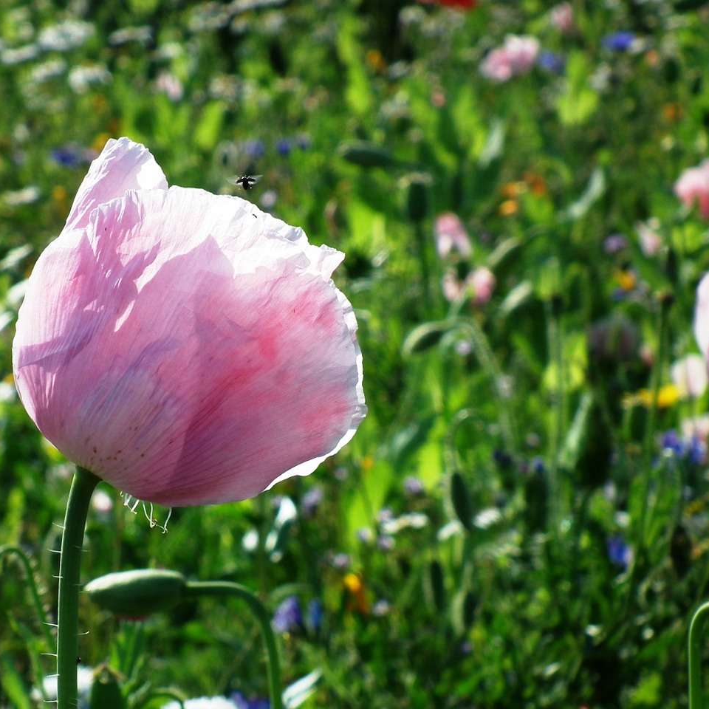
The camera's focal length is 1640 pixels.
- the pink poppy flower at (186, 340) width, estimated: 7.9 cm
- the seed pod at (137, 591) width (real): 1.2 cm
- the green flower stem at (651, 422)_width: 0.4 cm
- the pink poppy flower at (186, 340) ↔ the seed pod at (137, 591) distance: 8.3 cm
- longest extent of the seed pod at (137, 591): 2.5 cm
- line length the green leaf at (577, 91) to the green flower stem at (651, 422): 64.8 cm
